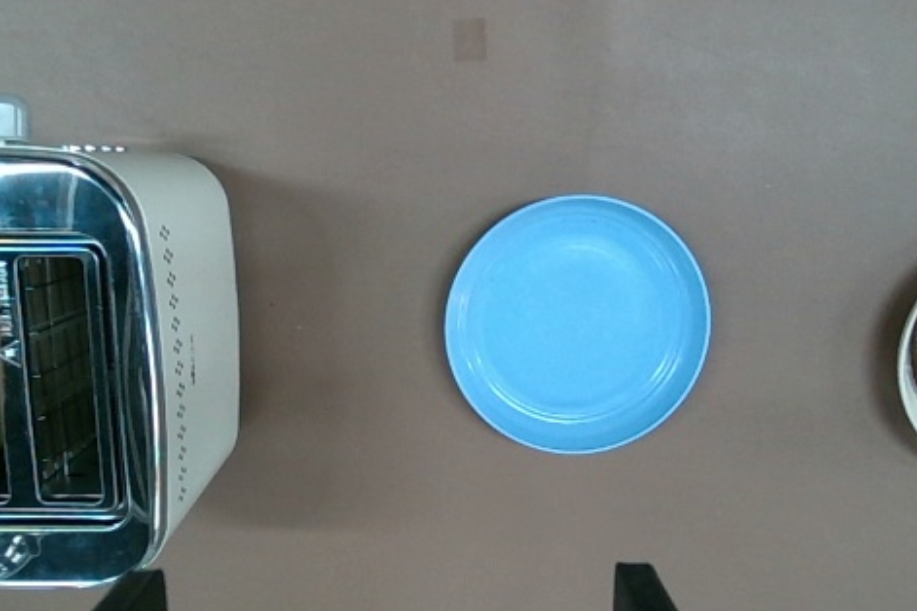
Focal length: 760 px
Taking x to grow rightward, would the offset dx = x_centre - x_object for the toaster be positive or negative? -> positive
A puck slides from the toaster horizontally toward the right border of the image. Will it go over the image's central vertical line? -> yes
